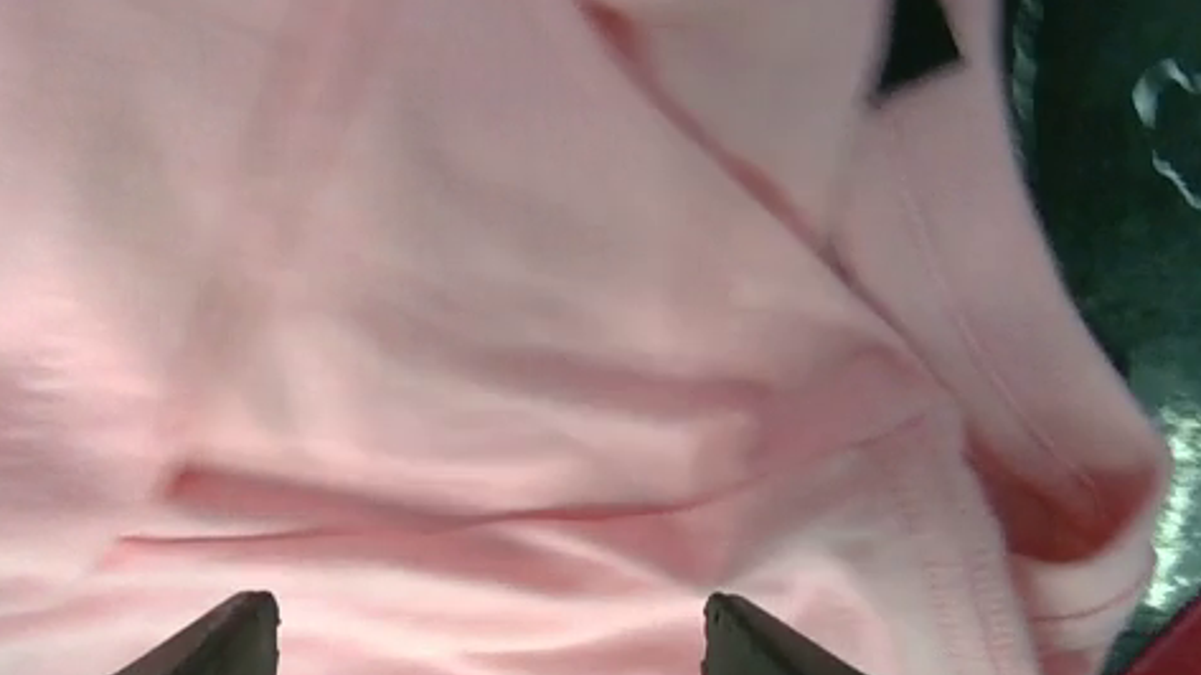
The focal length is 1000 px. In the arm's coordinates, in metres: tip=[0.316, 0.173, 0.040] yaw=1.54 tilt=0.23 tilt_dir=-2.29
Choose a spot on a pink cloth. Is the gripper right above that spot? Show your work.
Pink cloth: pixel (443, 257)
Spot straight below the gripper: (509, 509)
Error right in the picture ≈ -0.008 m
Error up in the picture ≈ 0.046 m
Picture right, in the arm's axes = (cos(yaw), sin(yaw)) = (cos(1.54), sin(1.54)) = (0.031, 1.000)
Picture up, in the arm's axes = (-sin(yaw), cos(yaw)) = (-1.000, 0.031)
Move = error right × picture right + error up × picture up = -0.008 × (0.031, 1.000) + 0.046 × (-1.000, 0.031) = (-0.046, -0.007) m
Goal = tip + move = (0.316, 0.173) + (-0.046, -0.007) = (0.270, 0.166) m
Distance to move = √((-0.046)² + (-0.007)²) = 0.047 m
Lined up (within 0.02 m)? 0.047 ≥ 0.02, so no
